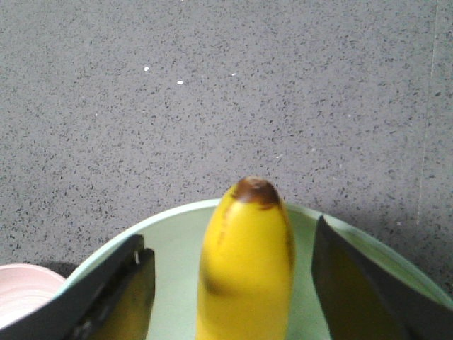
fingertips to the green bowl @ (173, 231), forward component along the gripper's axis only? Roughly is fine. 0.05 m
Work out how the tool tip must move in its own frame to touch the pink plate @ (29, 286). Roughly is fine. Left 0.15 m, then down 0.11 m, then forward 0.12 m
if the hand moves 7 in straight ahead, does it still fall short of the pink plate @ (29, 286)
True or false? False
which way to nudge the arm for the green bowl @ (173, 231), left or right Left
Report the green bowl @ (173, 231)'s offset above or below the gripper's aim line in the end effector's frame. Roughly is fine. Down 0.02 m
